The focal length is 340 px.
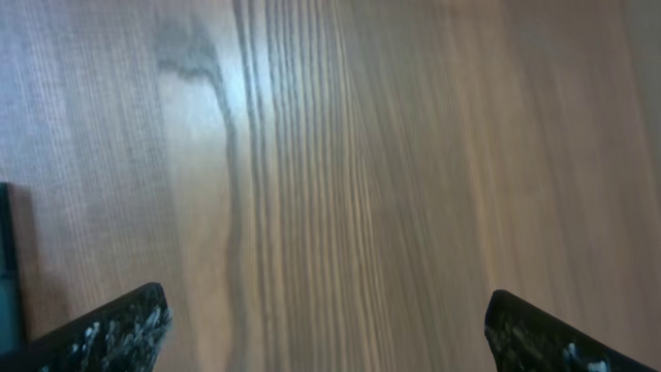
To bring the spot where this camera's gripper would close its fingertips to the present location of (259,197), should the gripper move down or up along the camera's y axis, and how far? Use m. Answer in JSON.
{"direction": "up", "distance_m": 0.026}

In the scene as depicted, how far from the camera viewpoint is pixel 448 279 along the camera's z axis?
0.316m

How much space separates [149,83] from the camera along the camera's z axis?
0.227m

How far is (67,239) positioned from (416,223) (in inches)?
10.27

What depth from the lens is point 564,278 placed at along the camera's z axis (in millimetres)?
388

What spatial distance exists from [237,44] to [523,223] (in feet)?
1.114

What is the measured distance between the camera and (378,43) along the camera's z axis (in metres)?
0.310

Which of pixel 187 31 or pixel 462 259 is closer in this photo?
pixel 187 31

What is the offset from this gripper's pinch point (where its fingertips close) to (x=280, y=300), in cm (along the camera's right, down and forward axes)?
(-3.7, 5.1, 15.4)

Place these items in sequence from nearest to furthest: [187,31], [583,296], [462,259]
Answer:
[187,31]
[462,259]
[583,296]

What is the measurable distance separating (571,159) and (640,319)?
9.50 inches

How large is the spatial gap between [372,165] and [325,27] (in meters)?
0.126

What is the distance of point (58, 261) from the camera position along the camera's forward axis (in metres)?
0.198

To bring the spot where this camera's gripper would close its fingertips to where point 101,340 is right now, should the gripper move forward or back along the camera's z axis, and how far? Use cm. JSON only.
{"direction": "back", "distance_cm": 2.6}

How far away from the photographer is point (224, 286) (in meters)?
0.234

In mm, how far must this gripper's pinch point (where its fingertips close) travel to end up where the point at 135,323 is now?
49

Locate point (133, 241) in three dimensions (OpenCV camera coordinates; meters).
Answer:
(-0.127, 0.035, 0.214)

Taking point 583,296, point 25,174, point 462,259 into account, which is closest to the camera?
point 25,174

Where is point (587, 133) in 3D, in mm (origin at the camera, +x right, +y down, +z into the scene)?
(337, -70, 437)

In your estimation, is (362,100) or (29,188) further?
(362,100)

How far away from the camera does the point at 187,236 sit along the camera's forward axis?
8.97 inches

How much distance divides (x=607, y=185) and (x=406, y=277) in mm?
348

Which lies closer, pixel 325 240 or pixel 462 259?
pixel 325 240

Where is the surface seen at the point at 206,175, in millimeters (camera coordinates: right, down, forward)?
(-89, -8, 237)

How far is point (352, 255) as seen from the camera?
277 mm

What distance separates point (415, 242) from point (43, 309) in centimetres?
26.9

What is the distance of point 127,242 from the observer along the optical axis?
0.699ft
